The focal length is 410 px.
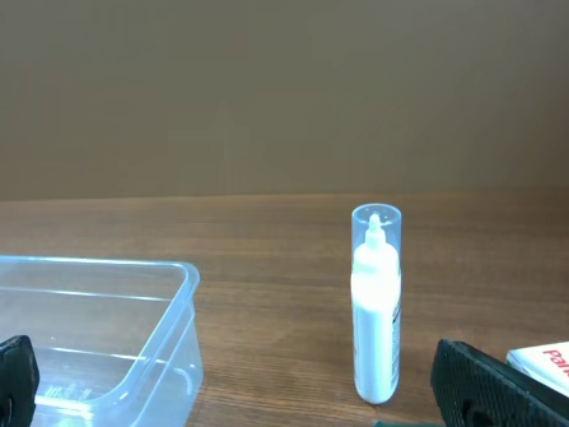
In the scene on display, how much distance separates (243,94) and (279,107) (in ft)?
0.180

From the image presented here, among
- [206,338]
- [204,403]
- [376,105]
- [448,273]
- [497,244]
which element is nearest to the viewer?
[204,403]

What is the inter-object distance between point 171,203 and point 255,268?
9.96 inches

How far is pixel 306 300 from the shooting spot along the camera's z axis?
1.365 ft

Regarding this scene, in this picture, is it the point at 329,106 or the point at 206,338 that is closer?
the point at 206,338

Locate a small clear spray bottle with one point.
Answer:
(374, 302)

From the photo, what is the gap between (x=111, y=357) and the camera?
0.360 m

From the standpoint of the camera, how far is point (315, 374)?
13.10 inches

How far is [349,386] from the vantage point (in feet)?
1.049

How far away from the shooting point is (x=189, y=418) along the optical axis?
30.1cm

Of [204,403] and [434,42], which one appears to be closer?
[204,403]

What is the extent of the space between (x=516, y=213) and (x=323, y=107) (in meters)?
0.279

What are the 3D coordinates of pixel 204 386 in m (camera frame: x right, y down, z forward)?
(-0.064, 0.138, 0.327)

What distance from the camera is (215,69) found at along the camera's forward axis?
580 millimetres

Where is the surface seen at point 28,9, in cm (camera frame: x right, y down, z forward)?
(-38.2, -30.5, 57.5)

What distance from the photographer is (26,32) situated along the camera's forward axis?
59.2cm

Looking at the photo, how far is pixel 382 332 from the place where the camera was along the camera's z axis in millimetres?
270

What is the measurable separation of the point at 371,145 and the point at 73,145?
0.491 m
